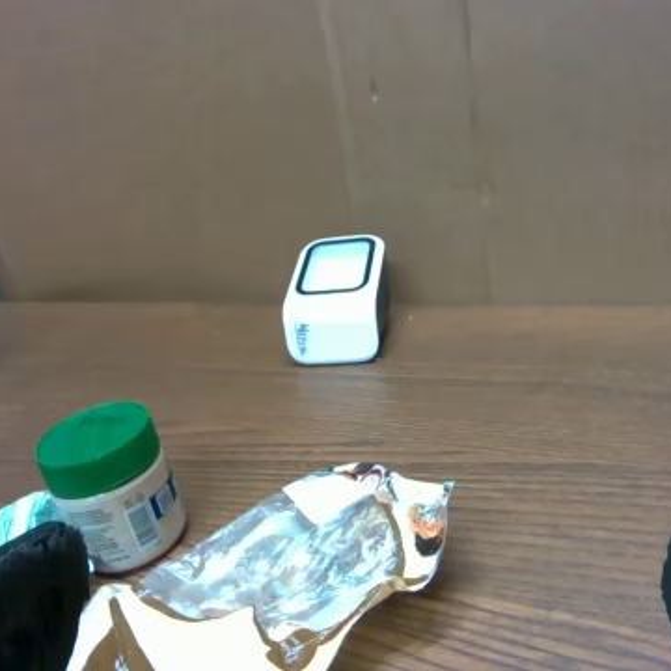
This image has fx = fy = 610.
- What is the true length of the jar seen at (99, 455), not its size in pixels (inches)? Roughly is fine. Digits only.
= 4
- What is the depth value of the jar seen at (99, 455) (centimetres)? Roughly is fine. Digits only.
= 33
